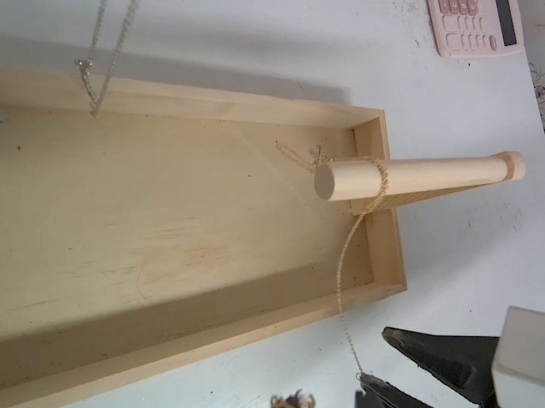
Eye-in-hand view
**Question:** Is the spot at pixel column 181, row 95 nearer the camera than the spot at pixel column 160, row 16, or is it the reverse?
**Answer:** spot at pixel column 181, row 95

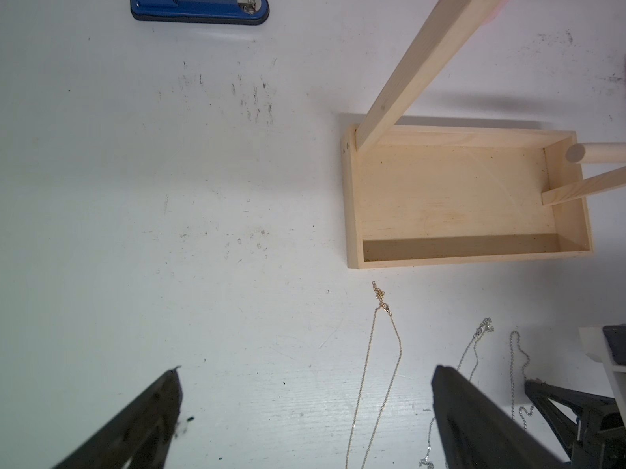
**Question:** Is the spot at pixel column 494, row 272 nearer the camera than the spot at pixel column 89, row 273, or is it the reverse?
**Answer:** spot at pixel column 89, row 273

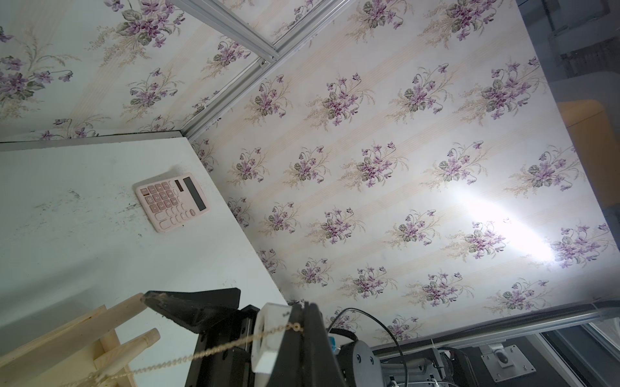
**Question:** Is the spot at pixel column 485, row 99 nearer the camera than the spot at pixel column 280, row 219, or is it the reverse?
**Answer:** spot at pixel column 485, row 99

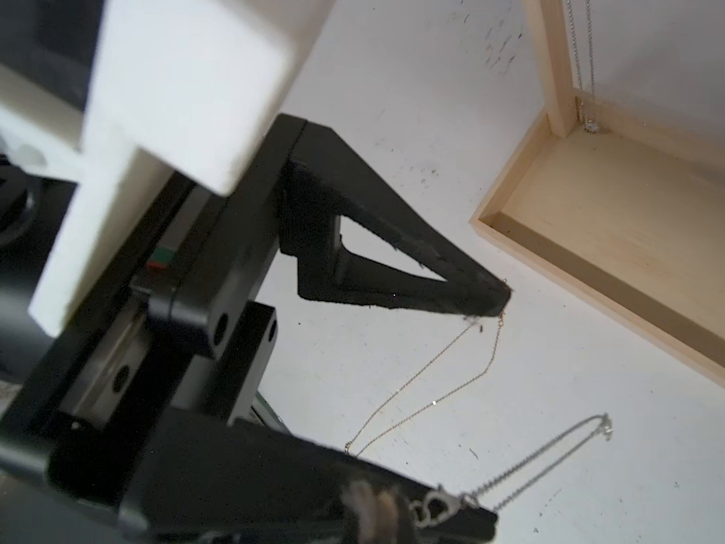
**Question:** Is the spot at pixel column 641, row 521 nearer the camera than the spot at pixel column 268, row 528, or is it the reverse?
**Answer:** spot at pixel column 268, row 528

